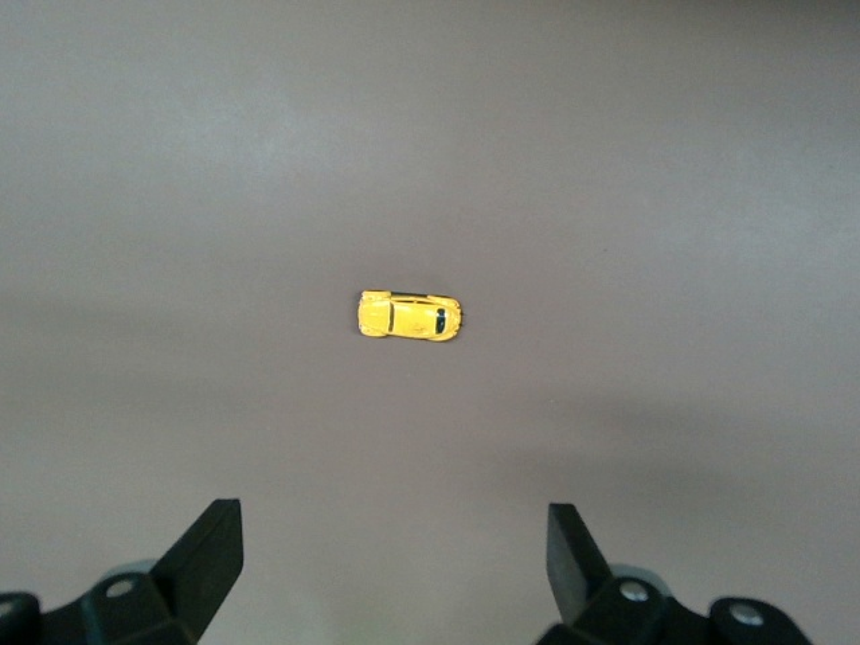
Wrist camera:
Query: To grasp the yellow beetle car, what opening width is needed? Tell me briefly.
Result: Just about 4.5 cm.
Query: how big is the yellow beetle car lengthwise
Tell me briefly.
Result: About 10.6 cm, I think.
